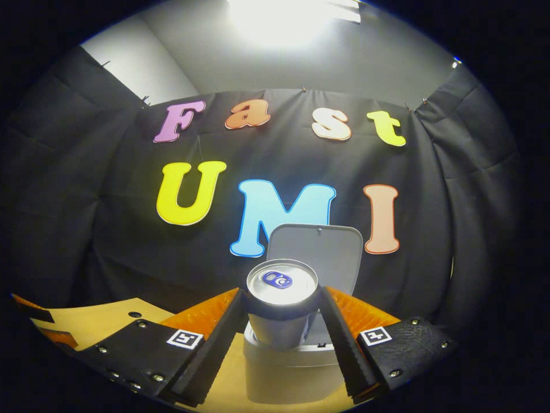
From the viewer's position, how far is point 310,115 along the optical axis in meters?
0.728

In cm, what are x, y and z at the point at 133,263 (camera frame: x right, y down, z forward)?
(-61.3, 26.6, 57.2)

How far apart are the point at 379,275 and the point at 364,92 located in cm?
127.8

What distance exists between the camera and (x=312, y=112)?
732 mm

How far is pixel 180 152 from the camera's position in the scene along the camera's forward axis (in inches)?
26.90

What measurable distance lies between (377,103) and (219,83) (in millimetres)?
1251

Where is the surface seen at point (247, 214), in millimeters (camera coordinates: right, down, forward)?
(-92, 29, 601)

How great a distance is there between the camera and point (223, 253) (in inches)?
22.74

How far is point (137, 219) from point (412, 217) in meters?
1.124

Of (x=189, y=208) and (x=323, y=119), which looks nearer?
(x=189, y=208)

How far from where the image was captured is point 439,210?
1.794 feet

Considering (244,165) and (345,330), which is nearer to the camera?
(345,330)

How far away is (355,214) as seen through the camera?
0.589 m

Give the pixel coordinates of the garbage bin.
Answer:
(292, 373)

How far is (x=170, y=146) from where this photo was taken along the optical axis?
0.692 metres

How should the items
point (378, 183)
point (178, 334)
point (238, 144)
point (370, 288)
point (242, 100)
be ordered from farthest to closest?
point (242, 100)
point (238, 144)
point (378, 183)
point (370, 288)
point (178, 334)

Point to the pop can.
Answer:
(282,301)

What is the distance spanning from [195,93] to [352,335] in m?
1.900

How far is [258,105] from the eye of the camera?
0.756m
